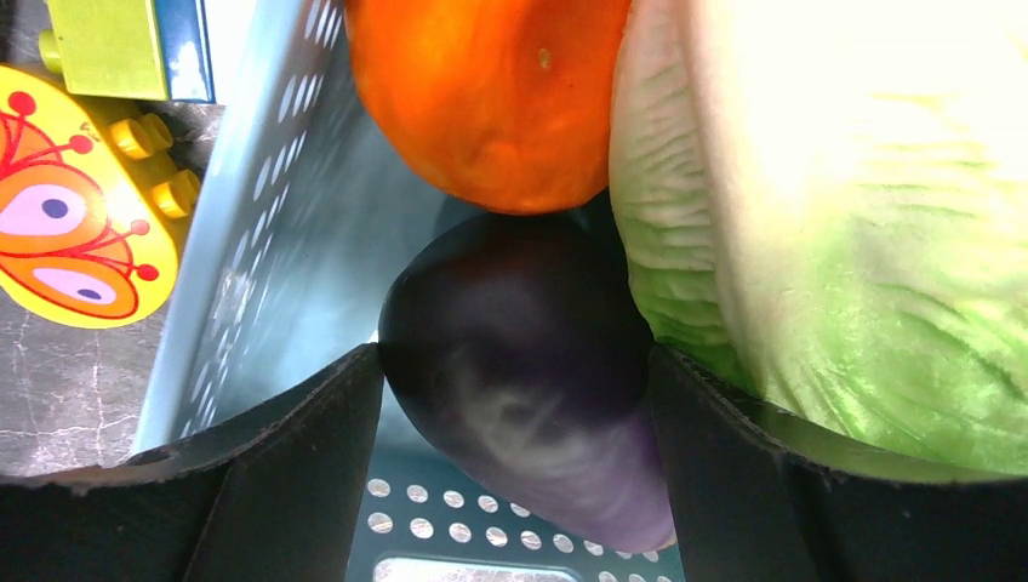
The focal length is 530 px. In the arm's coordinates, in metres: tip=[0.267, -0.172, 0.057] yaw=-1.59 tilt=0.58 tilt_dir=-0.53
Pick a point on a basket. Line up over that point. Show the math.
Basket: at (319, 217)
Going straight down, the gripper lands at: (515, 357)
Error right in the picture: about -0.050 m
Error up in the picture: about 0.034 m
Picture right, in the arm's axes = (cos(yaw), sin(yaw)) = (cos(-1.59), sin(-1.59)) = (-0.019, -1.000)
Picture up, in the arm's axes = (-sin(yaw), cos(yaw)) = (1.000, -0.019)
Move = error right * picture right + error up * picture up = -0.050 * (-0.019, -1.000) + 0.034 * (1.000, -0.019) = (0.035, 0.049) m
Target = tip + move = (0.267, -0.172) + (0.035, 0.049) = (0.302, -0.123) m
Length of the move = sqrt(0.035^2 + 0.049^2) = 0.060 m
Lined up already (within 0.02 m)? 0.060 >= 0.02, so no
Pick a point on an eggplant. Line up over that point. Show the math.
Eggplant: at (515, 338)
Going straight down, the gripper lands at: (515, 357)
Error right in the picture: about -0.004 m
Error up in the picture: about 0.014 m
Picture right, in the arm's axes = (cos(yaw), sin(yaw)) = (cos(-1.59), sin(-1.59)) = (-0.019, -1.000)
Picture up, in the arm's axes = (-sin(yaw), cos(yaw)) = (1.000, -0.019)
Move = error right * picture right + error up * picture up = -0.004 * (-0.019, -1.000) + 0.014 * (1.000, -0.019) = (0.014, 0.004) m
Target = tip + move = (0.267, -0.172) + (0.014, 0.004) = (0.281, -0.168) m
Length of the move = sqrt(0.014^2 + 0.004^2) = 0.015 m
Lined up already (within 0.02 m)? 0.015 < 0.02, so yes
